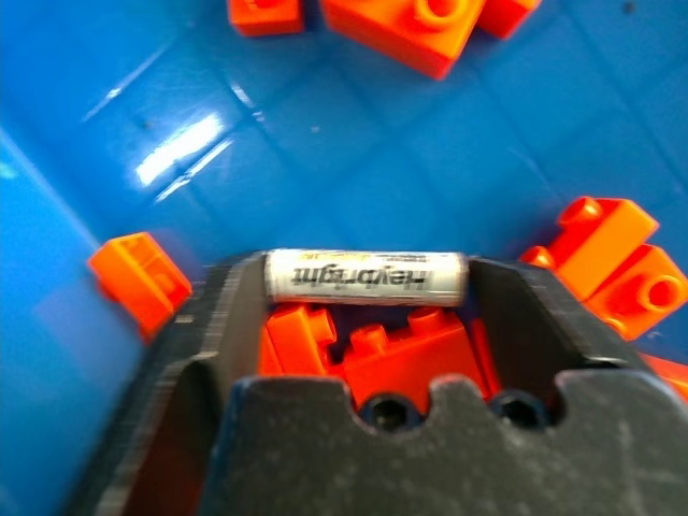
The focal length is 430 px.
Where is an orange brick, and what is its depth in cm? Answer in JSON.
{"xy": [252, 16], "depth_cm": 9.9}
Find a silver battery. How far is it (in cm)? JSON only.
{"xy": [299, 274], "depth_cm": 10.4}
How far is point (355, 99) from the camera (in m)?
0.11
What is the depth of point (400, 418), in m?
0.06
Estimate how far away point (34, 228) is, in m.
0.10
